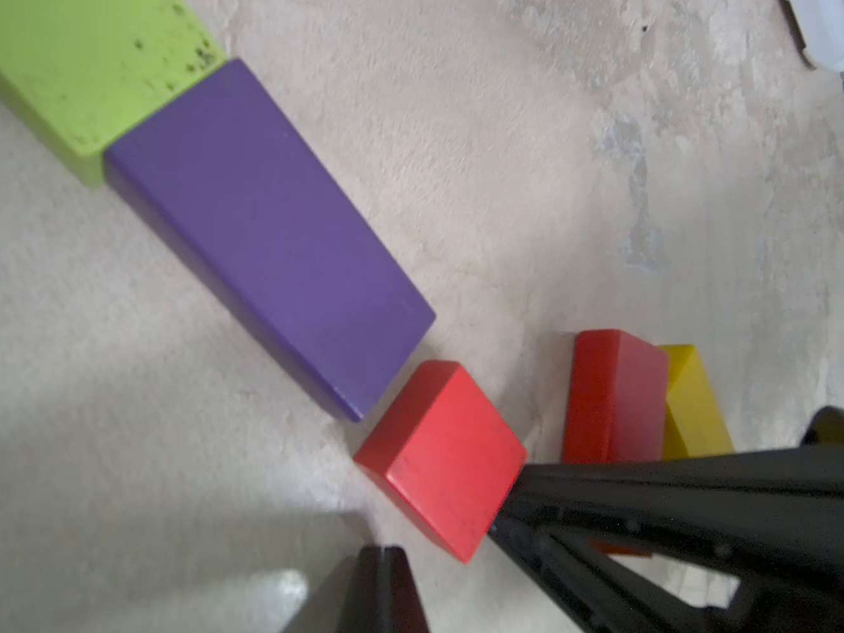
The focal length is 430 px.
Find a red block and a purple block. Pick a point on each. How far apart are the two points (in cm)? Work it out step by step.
Red block: pixel (443, 455), depth ≈ 9.2 cm
Purple block: pixel (217, 171), depth ≈ 7.3 cm
Offset in the image plane ≈ 6.5 cm
Depth offset = 9.2 − 7.3 = 1.9 cm
Distance = √(offset in the image plane² + depth offset²) = √(6.5² + 1.9²) = 6.8 cm
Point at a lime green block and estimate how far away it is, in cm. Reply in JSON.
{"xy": [77, 32], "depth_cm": 6.3}
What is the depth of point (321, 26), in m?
0.101
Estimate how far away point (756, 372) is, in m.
0.215
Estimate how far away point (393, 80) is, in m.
0.111
